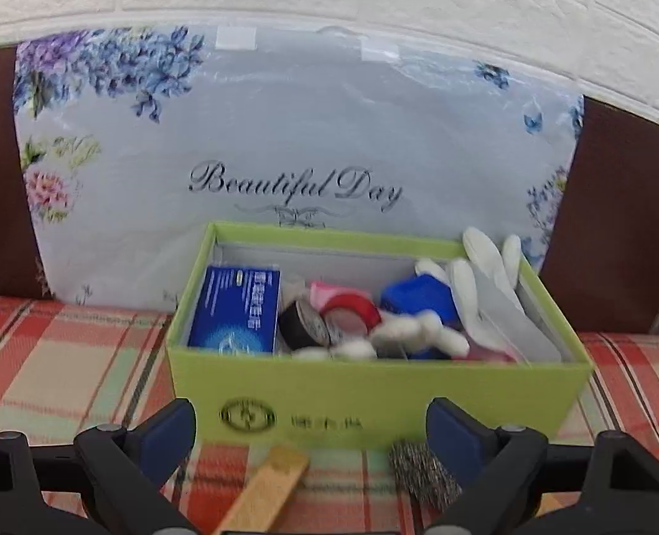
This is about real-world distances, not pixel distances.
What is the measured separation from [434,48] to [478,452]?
32.6cm

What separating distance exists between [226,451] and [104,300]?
0.218 meters

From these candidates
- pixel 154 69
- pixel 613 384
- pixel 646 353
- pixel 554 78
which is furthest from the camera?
pixel 646 353

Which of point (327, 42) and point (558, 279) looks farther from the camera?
point (558, 279)

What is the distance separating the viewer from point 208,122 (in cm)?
33.6

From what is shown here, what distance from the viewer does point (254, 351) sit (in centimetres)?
29.0

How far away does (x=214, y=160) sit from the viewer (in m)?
0.353

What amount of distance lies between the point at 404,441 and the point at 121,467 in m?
0.242

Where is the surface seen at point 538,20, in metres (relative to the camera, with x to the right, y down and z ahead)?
(0.181, -0.214, 0.328)

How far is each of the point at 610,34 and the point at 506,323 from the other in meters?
0.288

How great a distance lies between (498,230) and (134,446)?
0.370 m

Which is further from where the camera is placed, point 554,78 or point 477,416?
point 554,78

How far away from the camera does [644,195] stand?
389 millimetres

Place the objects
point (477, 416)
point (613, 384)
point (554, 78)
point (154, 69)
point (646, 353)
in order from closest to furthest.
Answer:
point (477, 416) → point (154, 69) → point (554, 78) → point (613, 384) → point (646, 353)

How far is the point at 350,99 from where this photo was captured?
33.7cm

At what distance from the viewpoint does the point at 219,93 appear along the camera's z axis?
32.6 cm

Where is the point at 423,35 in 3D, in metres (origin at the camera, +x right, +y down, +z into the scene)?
(0.077, -0.188, 0.336)

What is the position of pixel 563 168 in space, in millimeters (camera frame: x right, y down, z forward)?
(211, -91, 374)

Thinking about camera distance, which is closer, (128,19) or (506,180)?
(128,19)

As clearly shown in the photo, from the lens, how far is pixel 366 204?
0.382m

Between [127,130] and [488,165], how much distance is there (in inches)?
11.65

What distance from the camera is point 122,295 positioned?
41.3 centimetres

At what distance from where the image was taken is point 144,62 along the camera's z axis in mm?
308
